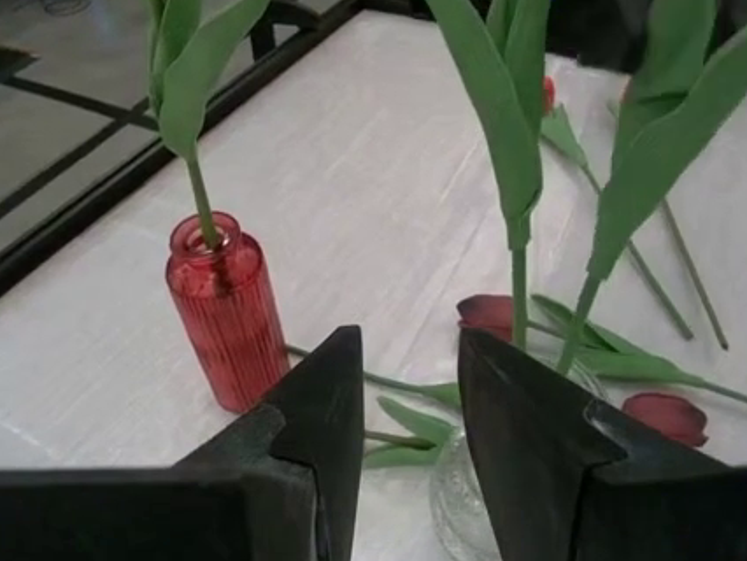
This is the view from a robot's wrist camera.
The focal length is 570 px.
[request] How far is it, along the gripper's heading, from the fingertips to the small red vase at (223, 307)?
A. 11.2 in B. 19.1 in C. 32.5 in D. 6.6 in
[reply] D
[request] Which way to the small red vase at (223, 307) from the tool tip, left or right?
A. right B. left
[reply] B
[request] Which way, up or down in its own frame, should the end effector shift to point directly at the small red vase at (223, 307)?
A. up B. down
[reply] B
